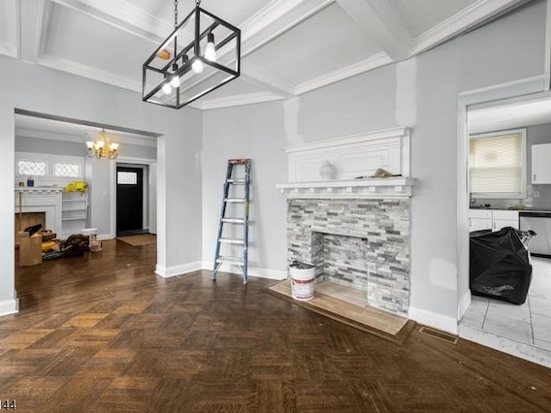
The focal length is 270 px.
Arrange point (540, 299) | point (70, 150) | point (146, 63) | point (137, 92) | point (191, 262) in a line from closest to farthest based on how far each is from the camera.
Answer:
1. point (146, 63)
2. point (540, 299)
3. point (137, 92)
4. point (191, 262)
5. point (70, 150)

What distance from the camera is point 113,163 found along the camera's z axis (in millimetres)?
7175

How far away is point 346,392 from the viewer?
5.51 ft

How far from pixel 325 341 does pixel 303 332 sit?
236mm

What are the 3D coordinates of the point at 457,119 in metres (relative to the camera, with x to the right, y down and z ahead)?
(1.61, -0.77, 2.36)

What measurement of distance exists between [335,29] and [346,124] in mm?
1020

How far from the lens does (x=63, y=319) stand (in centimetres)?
262

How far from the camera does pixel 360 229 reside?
9.70ft

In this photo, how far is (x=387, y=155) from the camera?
278 centimetres

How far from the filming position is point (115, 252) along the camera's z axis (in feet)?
18.4

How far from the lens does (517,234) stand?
293 cm

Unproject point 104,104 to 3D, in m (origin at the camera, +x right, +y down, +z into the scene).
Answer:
(-2.13, -1.28, 3.31)

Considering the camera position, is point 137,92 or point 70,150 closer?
point 137,92

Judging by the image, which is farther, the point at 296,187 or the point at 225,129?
the point at 225,129

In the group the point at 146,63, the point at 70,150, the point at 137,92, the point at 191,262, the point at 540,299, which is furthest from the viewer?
the point at 70,150

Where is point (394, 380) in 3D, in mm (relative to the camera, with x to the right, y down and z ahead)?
(795, 1166, 1787)

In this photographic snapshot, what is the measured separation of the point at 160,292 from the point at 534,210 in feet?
20.0

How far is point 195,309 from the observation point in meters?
2.87

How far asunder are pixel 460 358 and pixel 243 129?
3594 millimetres

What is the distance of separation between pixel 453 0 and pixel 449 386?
9.04ft

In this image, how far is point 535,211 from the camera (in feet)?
14.8

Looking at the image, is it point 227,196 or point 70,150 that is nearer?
point 227,196

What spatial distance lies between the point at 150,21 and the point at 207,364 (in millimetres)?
2808
